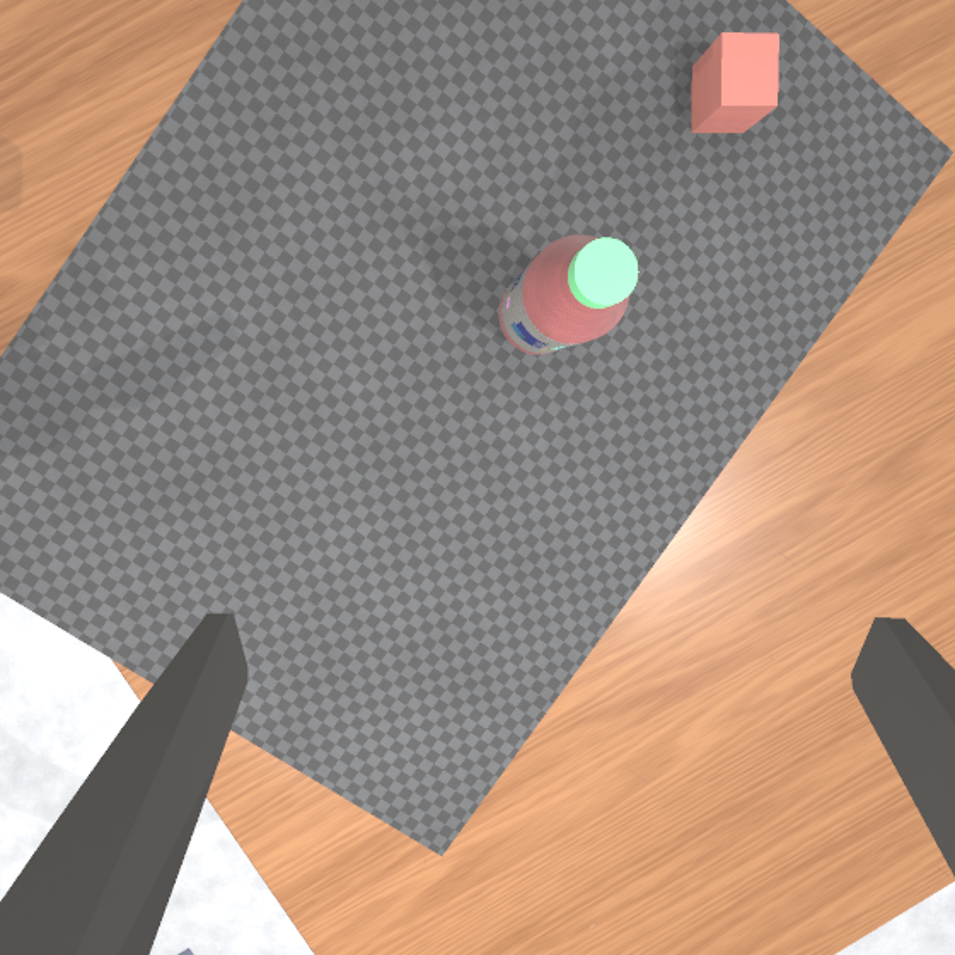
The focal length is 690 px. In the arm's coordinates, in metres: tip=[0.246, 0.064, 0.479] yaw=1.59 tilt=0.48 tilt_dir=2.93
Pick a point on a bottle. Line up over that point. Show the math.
Bottle: pixel (568, 294)
Going straight down, the gripper lands at: (437, 452)
Gap right in the picture ≈ 0.058 m
Gap up in the picture ≈ 0.088 m
Picture right, in the arm's axes = (cos(yaw), sin(yaw)) = (cos(1.59), sin(1.59)) = (-0.019, 1.000)
Picture up, in the arm's axes = (-sin(yaw), cos(yaw)) = (-1.000, -0.019)
Move = gap right × picture right + gap up × picture up = 0.058 × (-0.019, 1.000) + 0.088 × (-1.000, -0.019) = (-0.089, 0.056) m
Target = tip + move = (0.246, 0.064) + (-0.089, 0.056) = (0.157, 0.120) m
Distance to move = √((-0.089)² + 0.056²) = 0.105 m
Lined up already (within 0.02 m)? 0.105 ≥ 0.02, so no
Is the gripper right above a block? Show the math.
Block: pixel (735, 82)
Going straight down, the gripper lands at: (437, 452)
Gap right in the picture ≈ 0.184 m
Gap up in the picture ≈ 0.233 m
Picture right, in the arm's axes = (cos(yaw), sin(yaw)) = (cos(1.59), sin(1.59)) = (-0.019, 1.000)
Picture up, in the arm's axes = (-sin(yaw), cos(yaw)) = (-1.000, -0.019)
Move = gap right × picture right + gap up × picture up = 0.184 × (-0.019, 1.000) + 0.233 × (-1.000, -0.019) = (-0.236, 0.180) m
Target = tip + move = (0.246, 0.064) + (-0.236, 0.180) = (0.010, 0.244) m
Distance to move = √((-0.236)² + 0.180²) = 0.297 m
Lined up (within 0.02 m)? 0.297 ≥ 0.02, so no
